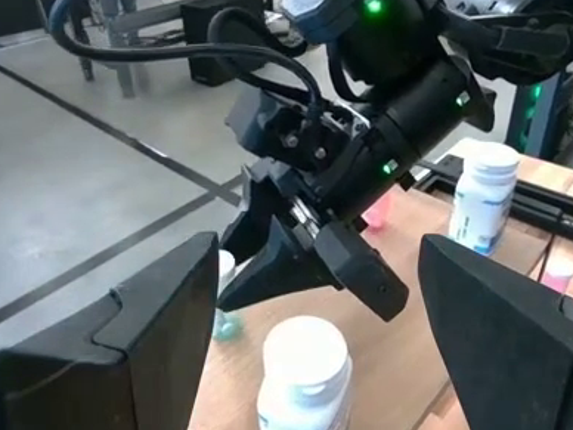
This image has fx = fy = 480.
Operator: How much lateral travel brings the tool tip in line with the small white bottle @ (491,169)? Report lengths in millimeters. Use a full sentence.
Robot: Compared with the fingertips, the small white bottle @ (491,169) sits off to the side by 143 millimeters right.
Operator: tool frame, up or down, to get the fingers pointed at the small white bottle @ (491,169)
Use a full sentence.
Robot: In the gripper frame, pointing straight at the small white bottle @ (491,169) requires the gripper to move down.
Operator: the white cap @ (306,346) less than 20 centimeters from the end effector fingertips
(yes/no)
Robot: Yes.
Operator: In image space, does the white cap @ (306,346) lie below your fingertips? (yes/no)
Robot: Yes.
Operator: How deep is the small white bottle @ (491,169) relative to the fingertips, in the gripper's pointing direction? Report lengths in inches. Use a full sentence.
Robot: The forward distance from the fingertips along the tool axis to the small white bottle @ (491,169) is 9.5 inches.
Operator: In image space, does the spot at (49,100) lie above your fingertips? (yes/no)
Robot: Yes.
